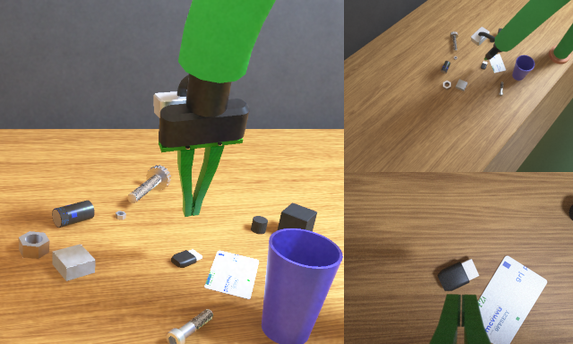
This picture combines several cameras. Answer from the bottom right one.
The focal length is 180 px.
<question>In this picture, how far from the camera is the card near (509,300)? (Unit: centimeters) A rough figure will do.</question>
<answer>19 cm</answer>
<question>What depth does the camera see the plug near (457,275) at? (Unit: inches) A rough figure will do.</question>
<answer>7 in</answer>
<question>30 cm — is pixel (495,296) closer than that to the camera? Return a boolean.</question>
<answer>true</answer>
